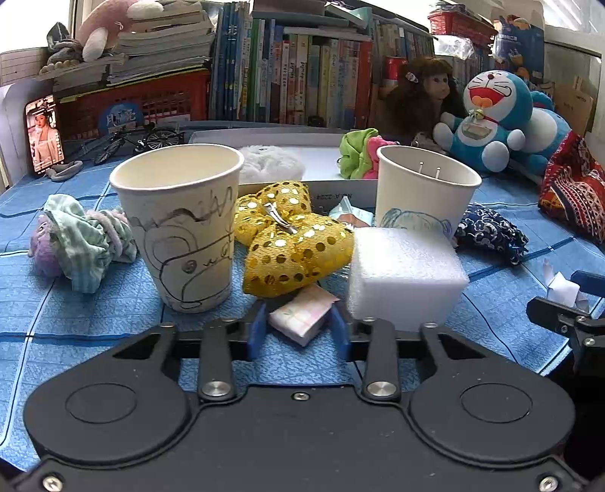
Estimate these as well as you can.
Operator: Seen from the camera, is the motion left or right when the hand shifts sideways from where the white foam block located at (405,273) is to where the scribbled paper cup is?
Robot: left
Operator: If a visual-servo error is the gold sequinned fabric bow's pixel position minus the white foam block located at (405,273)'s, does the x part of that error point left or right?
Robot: left
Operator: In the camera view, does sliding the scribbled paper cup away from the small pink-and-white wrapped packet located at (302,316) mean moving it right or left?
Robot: left
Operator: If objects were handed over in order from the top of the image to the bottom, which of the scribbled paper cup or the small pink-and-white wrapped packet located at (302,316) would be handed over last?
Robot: the small pink-and-white wrapped packet
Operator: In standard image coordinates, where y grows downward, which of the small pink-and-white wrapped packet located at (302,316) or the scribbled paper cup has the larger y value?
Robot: the small pink-and-white wrapped packet
